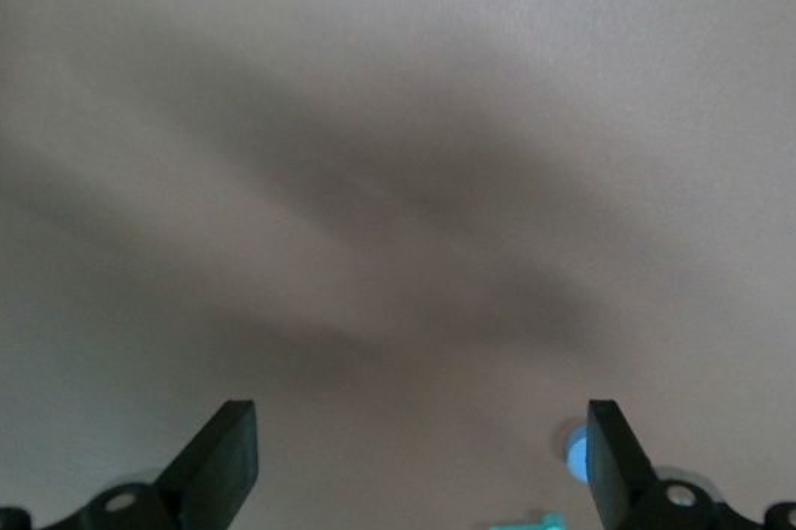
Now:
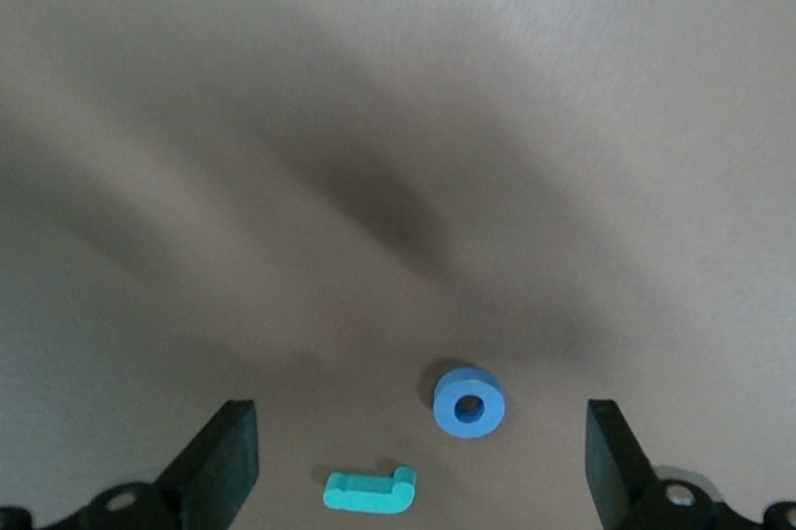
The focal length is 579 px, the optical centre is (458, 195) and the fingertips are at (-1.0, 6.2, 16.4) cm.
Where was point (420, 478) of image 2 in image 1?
[567, 522]
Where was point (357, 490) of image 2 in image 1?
out of view
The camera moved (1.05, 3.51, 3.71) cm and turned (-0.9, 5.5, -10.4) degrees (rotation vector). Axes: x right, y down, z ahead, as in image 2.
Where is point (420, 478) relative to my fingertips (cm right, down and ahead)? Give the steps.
In image 1: (567, 522)
Lens distortion: small, but the parallax is too slight for a reliable depth
Depth by eye ≈ 21.6 cm
Right of the camera = (x − centre x) × depth ÷ focal length = (420 − 458) × 21.6 ÷ 579 = -1.4 cm
Down from the camera = (y − centre y) × depth ÷ focal length = (478 − 195) × 21.6 ÷ 579 = 10.6 cm
Offset = (right, down, depth) − fingertips = (-1.4, 10.6, 21.6) − (-1.0, 6.2, 16.4) = (-0.4, 4.4, 5.2) cm
Between the fingers? no
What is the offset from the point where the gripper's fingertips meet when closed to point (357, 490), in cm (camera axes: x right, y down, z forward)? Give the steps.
In image 1: out of view, so can't triangulate
Depth by eye ≈ 20.8 cm
Right of the camera = (x − centre x) × depth ÷ focal length = (357 − 458) × 20.8 ÷ 579 = -3.6 cm
Down from the camera = (y − centre y) × depth ÷ focal length = (490 − 195) × 20.8 ÷ 579 = 10.6 cm
Offset = (right, down, depth) − fingertips = (-3.6, 10.6, 20.8) − (-1.0, 6.2, 16.4) = (-2.6, 4.4, 4.4) cm
Between the fingers? no
